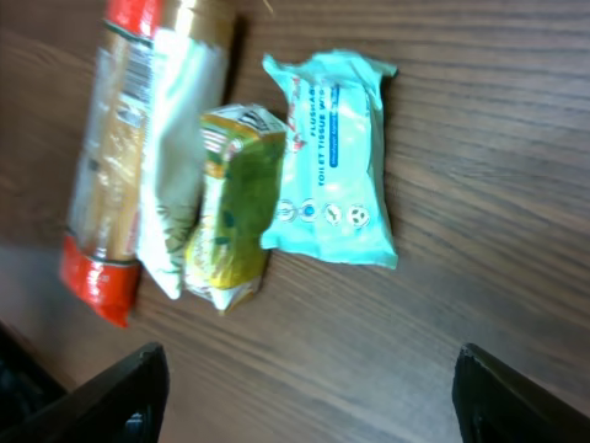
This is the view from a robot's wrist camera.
Which is closest to the camera between the spot at column 312, row 310 and the spot at column 495, row 326? Format: JSON
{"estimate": "spot at column 495, row 326"}
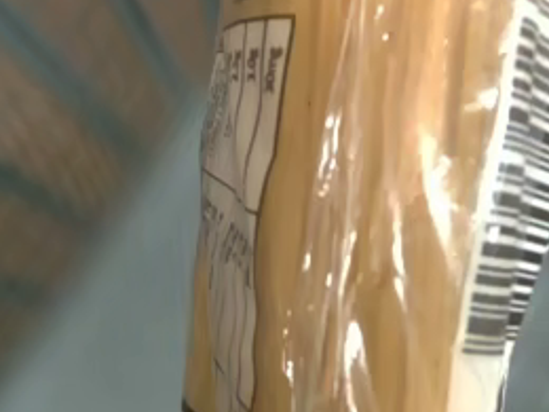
Which is closest to the camera between the spot at column 452, row 125 and the spot at column 142, row 203? Format: JSON
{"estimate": "spot at column 452, row 125"}
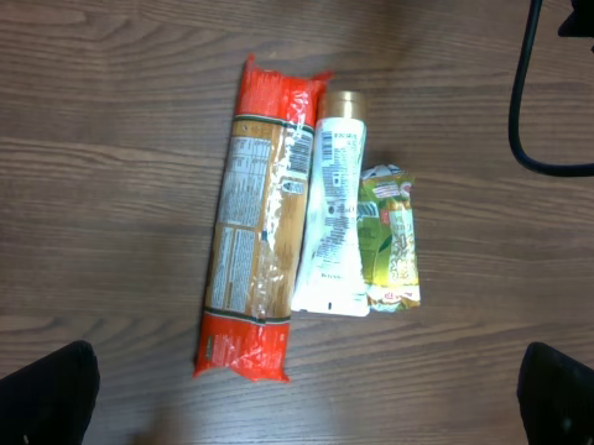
Which is closest to the camera between the spot at column 582, row 67 and the spot at column 12, row 145? Format: JSON
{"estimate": "spot at column 12, row 145"}
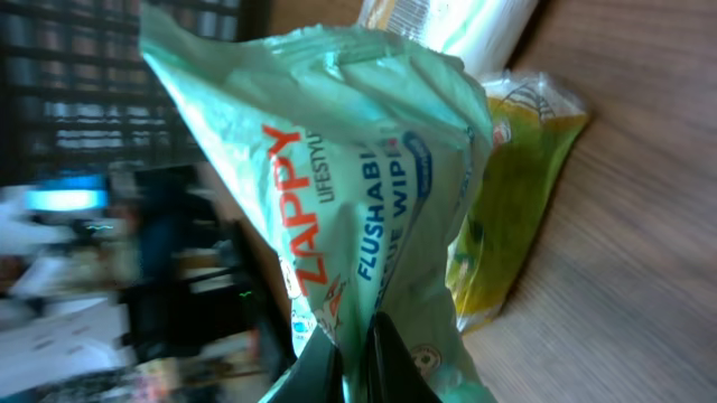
Which is closest to the camera between the spot at column 449, row 92 and the spot at column 678, row 191? Format: JSON
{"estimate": "spot at column 449, row 92"}
